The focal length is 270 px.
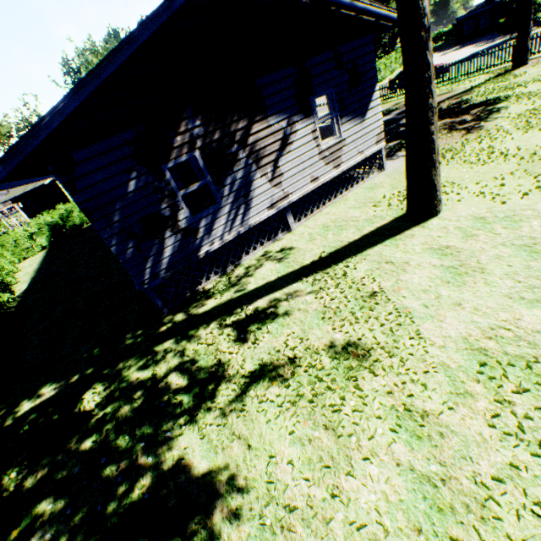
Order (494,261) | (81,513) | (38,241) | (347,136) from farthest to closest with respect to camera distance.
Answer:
(38,241) → (347,136) → (494,261) → (81,513)

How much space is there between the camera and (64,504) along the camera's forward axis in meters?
4.34

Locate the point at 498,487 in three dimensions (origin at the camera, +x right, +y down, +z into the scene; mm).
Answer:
(2413, 2297, 2865)

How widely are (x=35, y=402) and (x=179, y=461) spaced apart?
4.99m

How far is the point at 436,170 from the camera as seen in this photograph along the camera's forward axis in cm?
667

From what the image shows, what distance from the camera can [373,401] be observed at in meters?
3.99

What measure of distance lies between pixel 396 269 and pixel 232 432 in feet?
15.4

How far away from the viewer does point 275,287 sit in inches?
280

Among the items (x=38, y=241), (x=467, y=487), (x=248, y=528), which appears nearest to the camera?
(x=467, y=487)

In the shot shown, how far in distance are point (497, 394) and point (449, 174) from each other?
775 centimetres

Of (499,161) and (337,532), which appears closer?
(337,532)

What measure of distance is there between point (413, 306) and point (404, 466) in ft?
8.96

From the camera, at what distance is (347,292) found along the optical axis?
19.8ft

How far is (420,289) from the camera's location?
17.7ft

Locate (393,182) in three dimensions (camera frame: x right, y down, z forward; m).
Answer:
(4.50, -3.23, 9.90)

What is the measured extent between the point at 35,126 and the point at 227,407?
6125 mm

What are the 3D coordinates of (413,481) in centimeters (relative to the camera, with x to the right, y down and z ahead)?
(166, 244, 313)

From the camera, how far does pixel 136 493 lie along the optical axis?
4094 millimetres

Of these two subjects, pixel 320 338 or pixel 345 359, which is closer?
pixel 345 359

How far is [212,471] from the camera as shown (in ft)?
13.0

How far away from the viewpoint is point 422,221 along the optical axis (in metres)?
7.26

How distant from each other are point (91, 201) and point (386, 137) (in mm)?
14794

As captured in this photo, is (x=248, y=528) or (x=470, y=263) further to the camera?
(x=470, y=263)
